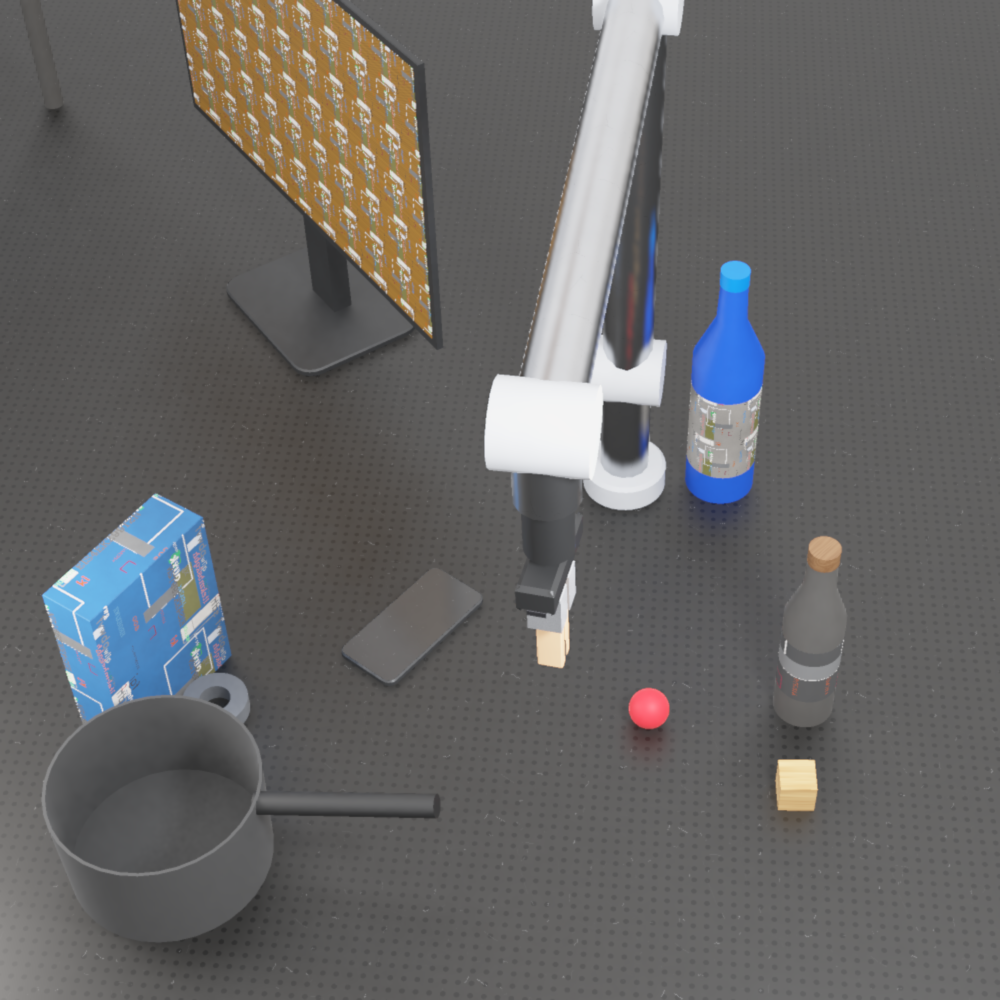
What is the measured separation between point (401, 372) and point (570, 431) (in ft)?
3.088

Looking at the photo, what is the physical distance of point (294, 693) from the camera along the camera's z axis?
1.878 metres

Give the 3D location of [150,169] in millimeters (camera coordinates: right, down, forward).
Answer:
(-482, -456, 2526)

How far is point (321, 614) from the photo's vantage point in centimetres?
195.1

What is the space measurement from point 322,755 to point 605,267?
649mm

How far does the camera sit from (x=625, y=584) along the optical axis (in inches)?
77.52

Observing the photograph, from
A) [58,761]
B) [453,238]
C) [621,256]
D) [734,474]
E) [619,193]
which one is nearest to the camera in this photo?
[619,193]

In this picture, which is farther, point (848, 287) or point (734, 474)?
point (848, 287)

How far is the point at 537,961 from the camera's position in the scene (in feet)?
5.431

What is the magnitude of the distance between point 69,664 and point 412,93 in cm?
64.9

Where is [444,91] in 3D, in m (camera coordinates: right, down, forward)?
(-0.080, -0.589, 2.639)

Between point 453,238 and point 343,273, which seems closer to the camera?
point 343,273

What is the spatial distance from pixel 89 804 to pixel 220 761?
131 mm

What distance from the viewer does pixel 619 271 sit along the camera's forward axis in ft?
6.014

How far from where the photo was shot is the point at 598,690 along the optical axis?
1.869 m

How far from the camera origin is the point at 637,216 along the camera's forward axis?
5.853 ft

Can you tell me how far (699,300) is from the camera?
7.535 feet
